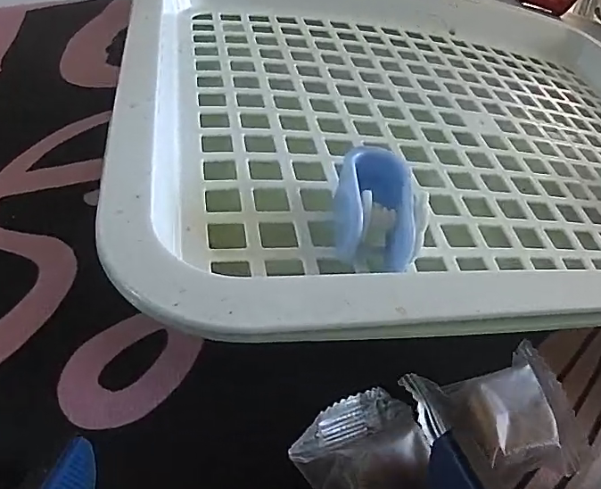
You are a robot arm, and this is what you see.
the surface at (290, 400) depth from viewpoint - 14.2 centimeters.
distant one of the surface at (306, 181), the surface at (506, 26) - The surface at (506, 26).
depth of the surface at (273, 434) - 13.4 centimeters.
